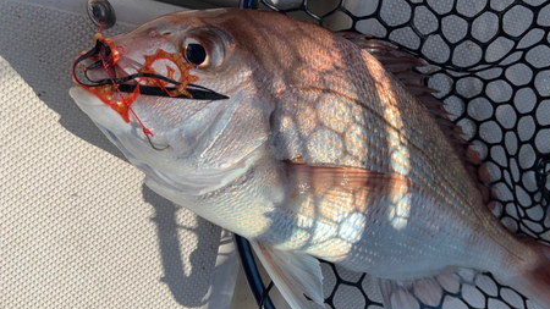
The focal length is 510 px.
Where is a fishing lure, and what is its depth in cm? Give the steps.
Position in the image: (136, 81)
Opposite edges: (82, 51), (227, 98)
Apparent size = √((227 - 82)² + (98 - 51)²) = 152 px
Real size ≈ 10.0 cm
Depth = focal length · real size / apparent size = 510 · 10.0 / 152 = 33.6 cm
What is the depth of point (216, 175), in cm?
36.5
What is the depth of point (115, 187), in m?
0.483
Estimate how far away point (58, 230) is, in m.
0.484
